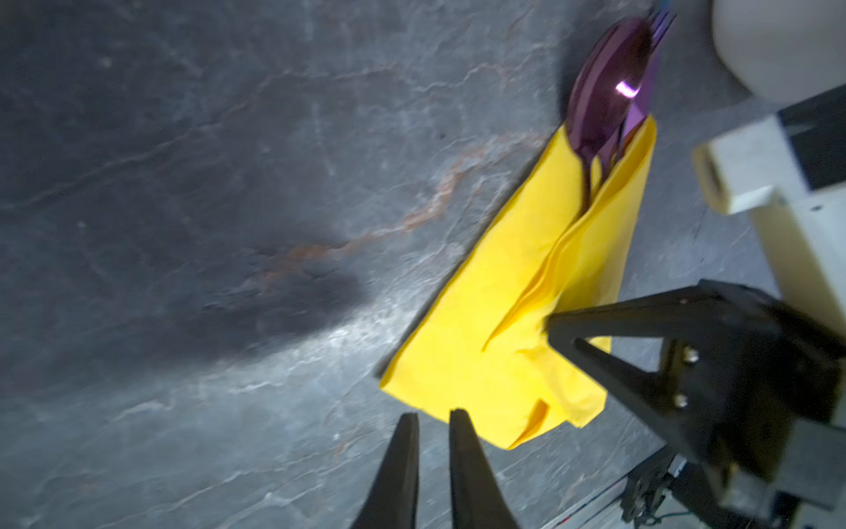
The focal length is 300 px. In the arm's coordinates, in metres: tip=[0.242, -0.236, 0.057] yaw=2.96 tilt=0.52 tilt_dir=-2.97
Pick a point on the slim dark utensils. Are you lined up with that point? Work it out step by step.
Slim dark utensils: at (608, 91)
Where the gripper would land: (375, 355)
Offset right in the picture ~ 0.106 m
Offset up in the picture ~ 0.105 m
Picture right, in the arm's axes = (cos(yaw), sin(yaw)) = (cos(2.96), sin(2.96)) = (-0.984, 0.181)
Picture up, in the arm's axes = (-sin(yaw), cos(yaw)) = (-0.181, -0.984)
Move = offset right * picture right + offset up * picture up = 0.106 * (-0.984, 0.181) + 0.105 * (-0.181, -0.984) = (-0.123, -0.084) m
Target = tip + move = (0.242, -0.236) + (-0.123, -0.084) = (0.119, -0.320) m
Length of the move = sqrt((-0.123)**2 + (-0.084)**2) = 0.149 m
Lined up (within 0.02 m)? 0.149 >= 0.02, so no
